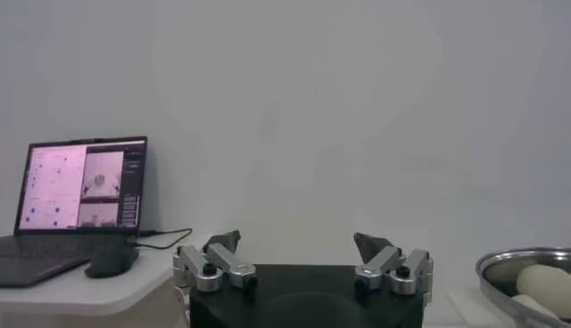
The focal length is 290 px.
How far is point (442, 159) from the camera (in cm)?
62.8
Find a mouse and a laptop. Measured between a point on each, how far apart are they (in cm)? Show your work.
Mouse: at (111, 262), depth ≈ 48.3 cm
Laptop: at (78, 218), depth ≈ 72.6 cm
Gap in the image plane ≈ 23.3 cm
Depth gap = 72.6 − 48.3 = 24.3 cm
Straight-line distance = √(gap in the image plane² + depth gap²) = √(23.3² + 24.3²) = 33.7 cm
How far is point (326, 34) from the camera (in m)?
0.676
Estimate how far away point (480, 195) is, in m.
0.614
